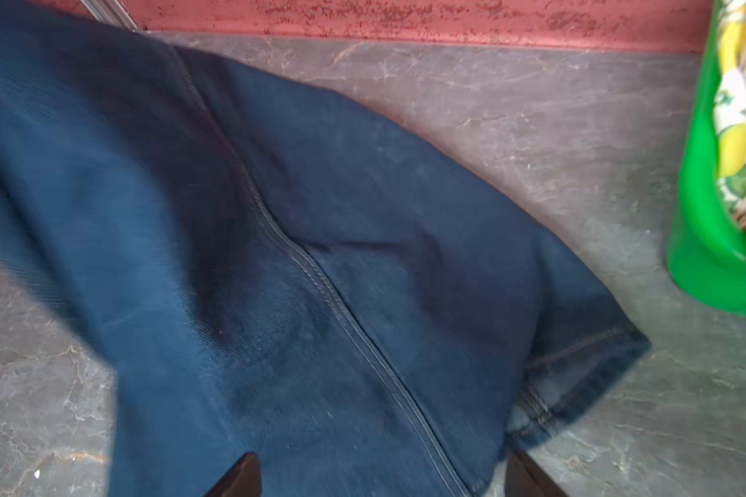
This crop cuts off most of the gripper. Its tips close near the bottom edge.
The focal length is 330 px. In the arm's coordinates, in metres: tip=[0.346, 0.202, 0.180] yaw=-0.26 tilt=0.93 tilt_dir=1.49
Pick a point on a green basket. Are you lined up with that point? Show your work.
Green basket: at (697, 263)
Where the gripper would land if lowered vertically: (422, 461)
Error right in the picture ≈ 0.186 m
Error up in the picture ≈ 0.109 m
Picture right, in the arm's axes = (cos(yaw), sin(yaw)) = (cos(-0.26), sin(-0.26)) = (0.966, -0.257)
Picture up, in the arm's axes = (-sin(yaw), cos(yaw)) = (0.257, 0.966)
Move = error right × picture right + error up × picture up = 0.186 × (0.966, -0.257) + 0.109 × (0.257, 0.966) = (0.208, 0.057) m
Target = tip + move = (0.346, 0.202) + (0.208, 0.057) = (0.554, 0.259) m
Length of the move = √(0.208² + 0.057²) = 0.216 m
Lined up (within 0.02 m)? 0.216 ≥ 0.02, so no
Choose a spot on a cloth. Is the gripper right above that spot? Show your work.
Cloth: at (332, 312)
Where the gripper would land if lowered vertically: (422, 461)
Error right in the picture ≈ -0.053 m
Error up in the picture ≈ 0.088 m
Picture right, in the arm's axes = (cos(yaw), sin(yaw)) = (cos(-0.26), sin(-0.26)) = (0.966, -0.257)
Picture up, in the arm's axes = (-sin(yaw), cos(yaw)) = (0.257, 0.966)
Move = error right × picture right + error up × picture up = -0.053 × (0.966, -0.257) + 0.088 × (0.257, 0.966) = (-0.029, 0.099) m
Target = tip + move = (0.346, 0.202) + (-0.029, 0.099) = (0.317, 0.301) m
Length of the move = √((-0.029)² + 0.099²) = 0.103 m
Lined up (within 0.02 m)? 0.103 ≥ 0.02, so no
